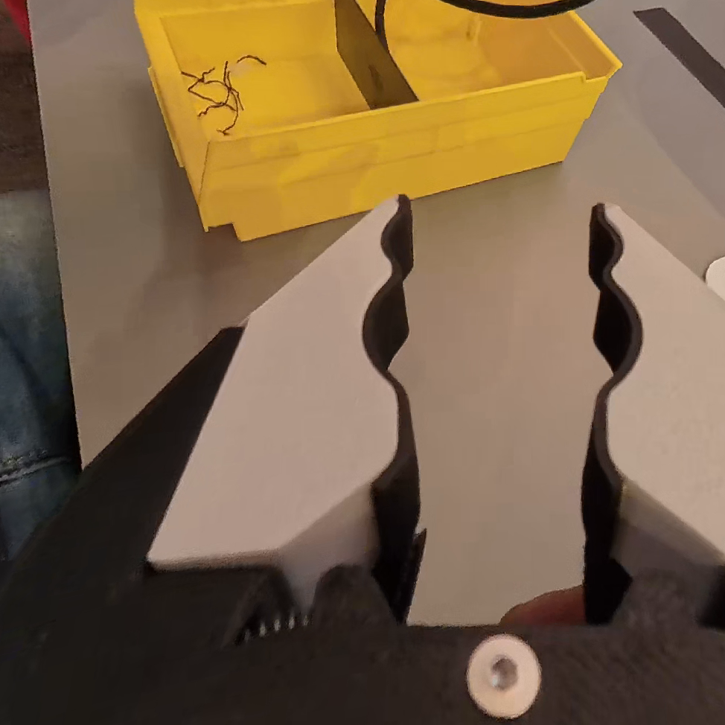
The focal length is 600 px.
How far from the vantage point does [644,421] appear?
2.89 inches

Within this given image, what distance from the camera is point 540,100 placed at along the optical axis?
37.7 centimetres

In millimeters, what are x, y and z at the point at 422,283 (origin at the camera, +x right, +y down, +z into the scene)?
(44, -56, 409)

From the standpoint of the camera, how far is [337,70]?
50.7 cm

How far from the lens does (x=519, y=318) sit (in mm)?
396

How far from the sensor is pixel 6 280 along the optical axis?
17.48 inches

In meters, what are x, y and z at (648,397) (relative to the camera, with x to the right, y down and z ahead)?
(0.039, 0.005, 0.076)

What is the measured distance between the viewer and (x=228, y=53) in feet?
1.632

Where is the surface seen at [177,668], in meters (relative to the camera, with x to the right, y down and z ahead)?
(-0.015, 0.026, 0.064)

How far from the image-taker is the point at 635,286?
9.4cm

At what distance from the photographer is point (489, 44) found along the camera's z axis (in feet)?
1.675

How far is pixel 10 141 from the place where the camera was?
1394mm
